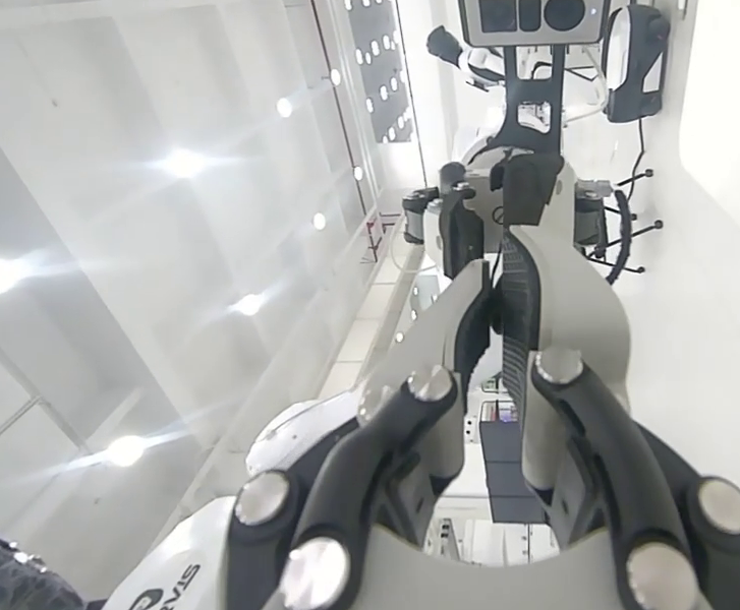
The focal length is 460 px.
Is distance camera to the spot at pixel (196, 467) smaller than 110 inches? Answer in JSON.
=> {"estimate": false}
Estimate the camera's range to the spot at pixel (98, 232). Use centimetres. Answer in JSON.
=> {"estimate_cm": 431.3}
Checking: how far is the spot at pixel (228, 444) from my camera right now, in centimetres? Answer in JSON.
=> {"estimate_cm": 591.9}
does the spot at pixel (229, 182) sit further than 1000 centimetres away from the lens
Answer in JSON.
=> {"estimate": false}
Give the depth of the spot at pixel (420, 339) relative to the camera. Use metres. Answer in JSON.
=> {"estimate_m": 0.115}
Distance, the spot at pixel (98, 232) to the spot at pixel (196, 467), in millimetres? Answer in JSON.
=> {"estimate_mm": 2667}
